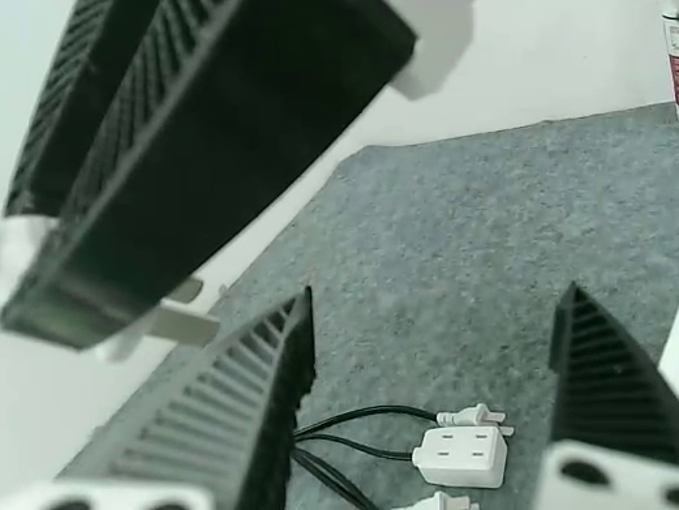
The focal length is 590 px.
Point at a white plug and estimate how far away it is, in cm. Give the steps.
Location: (454, 457)
Edges: (412, 456), (506, 456)
Size in the image = 506 - 412 = 94 px
Physical size ≈ 5.8 cm
Distance = focal length · physical size / size in the image = 590 · 5.8 / 94 = 36.4 cm
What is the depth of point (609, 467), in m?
0.073
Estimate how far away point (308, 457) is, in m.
0.419
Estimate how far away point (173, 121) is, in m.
0.064
